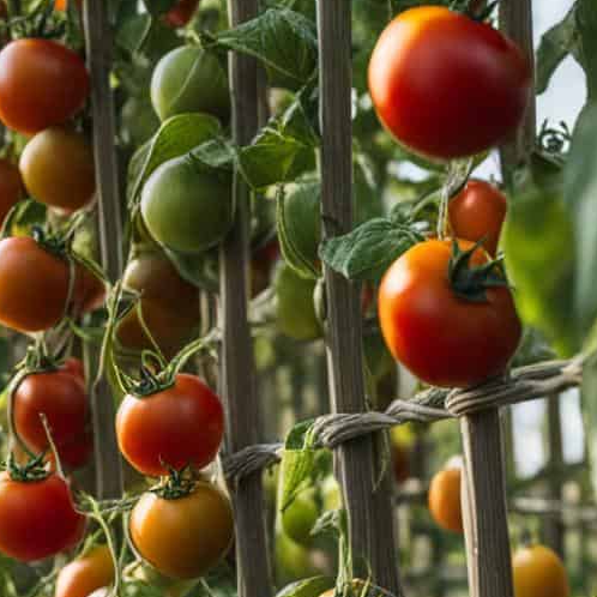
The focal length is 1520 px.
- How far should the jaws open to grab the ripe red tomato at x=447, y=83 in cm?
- ~6.5 cm
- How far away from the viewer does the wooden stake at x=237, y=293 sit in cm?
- ~81.0 cm
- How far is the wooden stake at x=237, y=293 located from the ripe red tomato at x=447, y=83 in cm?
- ~24.1 cm
